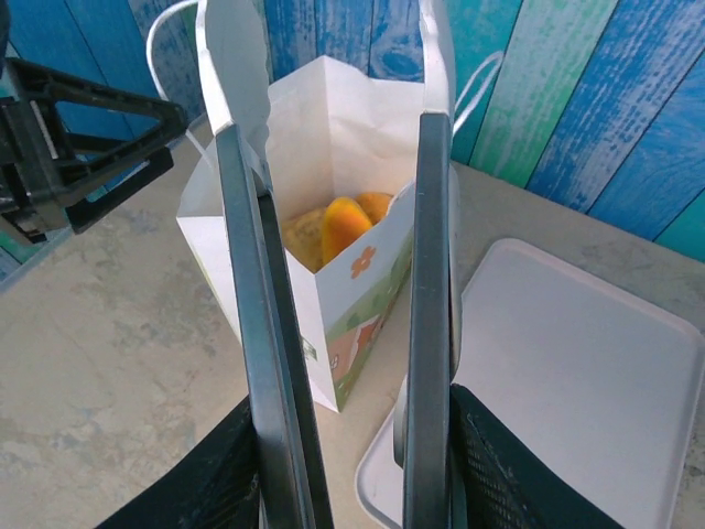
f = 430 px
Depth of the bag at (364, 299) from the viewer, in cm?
32.9 centimetres.

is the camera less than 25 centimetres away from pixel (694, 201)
No.

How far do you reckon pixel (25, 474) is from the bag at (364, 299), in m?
0.398 metres.

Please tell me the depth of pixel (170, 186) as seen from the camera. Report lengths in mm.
640 millimetres.

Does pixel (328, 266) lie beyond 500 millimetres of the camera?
No.

